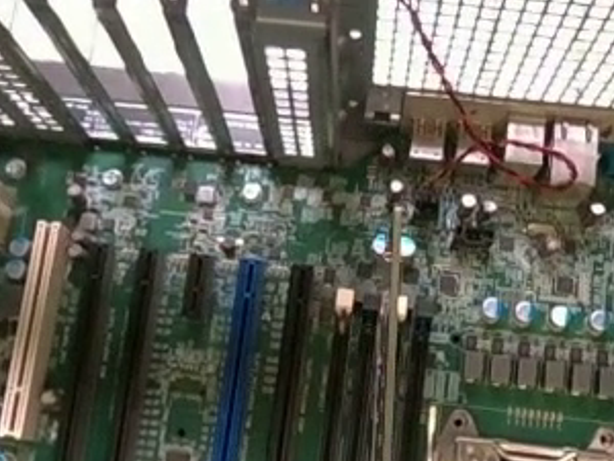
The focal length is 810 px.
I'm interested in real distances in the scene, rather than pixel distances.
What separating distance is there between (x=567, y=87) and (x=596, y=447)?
0.437 feet

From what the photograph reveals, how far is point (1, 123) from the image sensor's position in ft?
1.089

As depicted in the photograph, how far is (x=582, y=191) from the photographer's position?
30.8 centimetres

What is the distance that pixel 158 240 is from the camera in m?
0.331

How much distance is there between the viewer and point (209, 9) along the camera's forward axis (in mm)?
242

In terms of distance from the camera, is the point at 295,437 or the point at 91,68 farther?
the point at 295,437

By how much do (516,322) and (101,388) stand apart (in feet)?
0.540

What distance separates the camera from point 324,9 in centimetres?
23.4

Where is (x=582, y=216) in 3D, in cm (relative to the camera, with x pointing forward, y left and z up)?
(32.6, -11.0, 0.5)

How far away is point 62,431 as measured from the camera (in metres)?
0.299

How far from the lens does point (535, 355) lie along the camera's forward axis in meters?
0.310

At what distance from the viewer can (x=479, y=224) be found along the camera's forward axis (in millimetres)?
324

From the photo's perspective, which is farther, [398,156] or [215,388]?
[398,156]

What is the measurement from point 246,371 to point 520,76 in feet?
0.478

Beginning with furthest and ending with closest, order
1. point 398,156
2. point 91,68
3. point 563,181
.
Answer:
point 398,156, point 563,181, point 91,68

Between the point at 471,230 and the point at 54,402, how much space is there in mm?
175

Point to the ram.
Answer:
[387,408]

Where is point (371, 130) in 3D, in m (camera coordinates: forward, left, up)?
(0.330, -0.026, 0.039)
